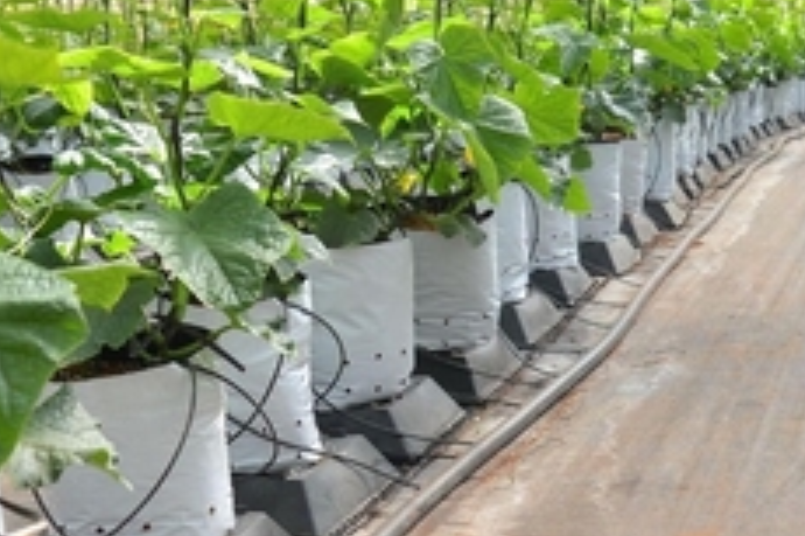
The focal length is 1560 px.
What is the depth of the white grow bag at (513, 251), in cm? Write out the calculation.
Endpoints: (513, 182), (513, 303)
True size ≈ 30.9 cm
Size in pixels = 303 - 182 = 121 px
Distance from the camera = focal length · true size / size in pixels = 1560 · 30.9 / 121 = 398.4 cm
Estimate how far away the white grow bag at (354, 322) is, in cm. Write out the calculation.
Endpoints: (358, 245), (366, 403)
True size ≈ 30.2 cm
Size in pixels = √((366 - 358)² + (403 - 245)²) = 158 px
Distance from the camera = focal length · true size / size in pixels = 1560 · 30.2 / 158 = 298.2 cm
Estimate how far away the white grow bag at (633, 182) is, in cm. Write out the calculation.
Endpoints: (633, 139), (633, 214)
True size ≈ 27.6 cm
Size in pixels = 214 - 139 = 75 px
Distance from the camera = focal length · true size / size in pixels = 1560 · 27.6 / 75 = 574.1 cm
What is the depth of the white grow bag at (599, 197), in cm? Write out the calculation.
Endpoints: (603, 141), (600, 241)
True size ≈ 32.8 cm
Size in pixels = √((603 - 600)² + (241 - 141)²) = 100 px
Distance from the camera = focal length · true size / size in pixels = 1560 · 32.8 / 100 = 511.7 cm
